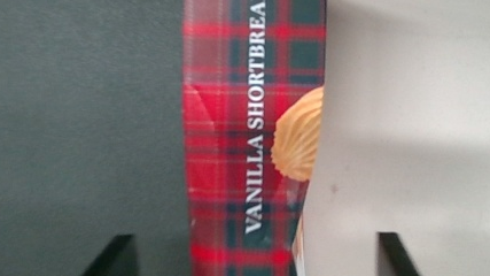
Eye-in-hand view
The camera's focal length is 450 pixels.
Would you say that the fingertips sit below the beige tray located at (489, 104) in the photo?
yes
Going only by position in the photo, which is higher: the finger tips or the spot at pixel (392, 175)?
the spot at pixel (392, 175)
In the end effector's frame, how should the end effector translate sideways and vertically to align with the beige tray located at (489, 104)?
right: 11.9 cm; up: 3.6 cm
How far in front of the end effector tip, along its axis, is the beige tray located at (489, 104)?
7.7 cm
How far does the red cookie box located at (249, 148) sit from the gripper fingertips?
5.8 cm
